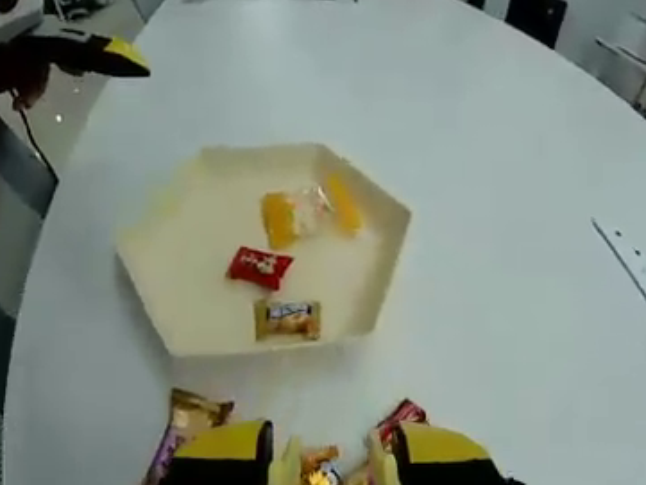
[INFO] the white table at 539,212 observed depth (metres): 0.35
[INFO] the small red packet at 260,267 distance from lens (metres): 0.25
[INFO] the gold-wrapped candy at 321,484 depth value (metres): 0.17
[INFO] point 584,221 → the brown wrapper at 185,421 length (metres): 0.43
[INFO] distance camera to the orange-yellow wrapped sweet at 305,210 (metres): 0.29
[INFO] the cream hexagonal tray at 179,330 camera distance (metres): 0.23
